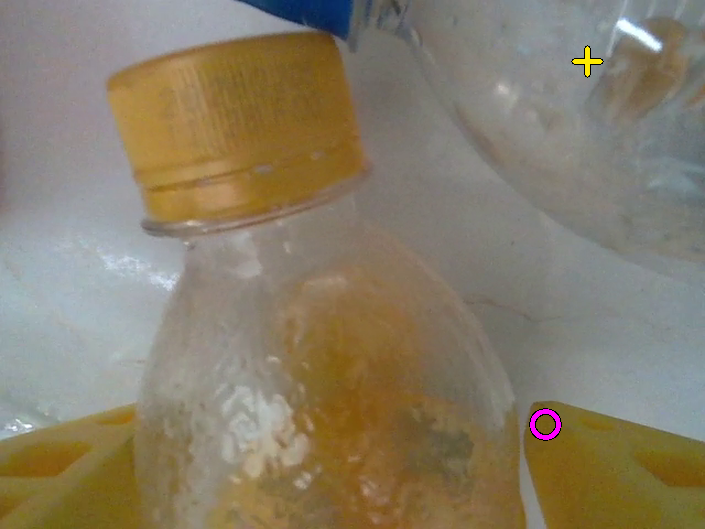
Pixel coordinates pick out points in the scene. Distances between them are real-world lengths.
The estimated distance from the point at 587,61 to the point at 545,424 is 6.9 cm.
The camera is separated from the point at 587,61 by 7.9 cm.
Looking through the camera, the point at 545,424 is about 8.4 cm away.
